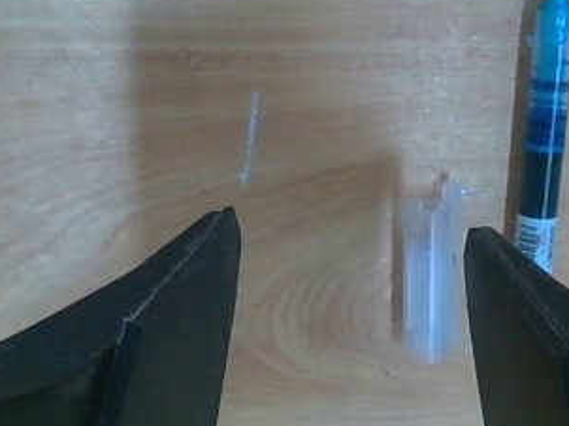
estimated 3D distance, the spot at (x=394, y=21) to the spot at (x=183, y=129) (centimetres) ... 5.4
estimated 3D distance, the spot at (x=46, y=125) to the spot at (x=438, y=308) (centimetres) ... 10.4
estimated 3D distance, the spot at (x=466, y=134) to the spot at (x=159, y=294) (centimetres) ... 9.8
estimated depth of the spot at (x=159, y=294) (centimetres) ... 10.4
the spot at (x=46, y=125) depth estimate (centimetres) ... 16.7
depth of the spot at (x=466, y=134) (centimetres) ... 17.5
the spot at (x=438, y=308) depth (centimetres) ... 18.8
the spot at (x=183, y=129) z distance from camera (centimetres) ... 16.9
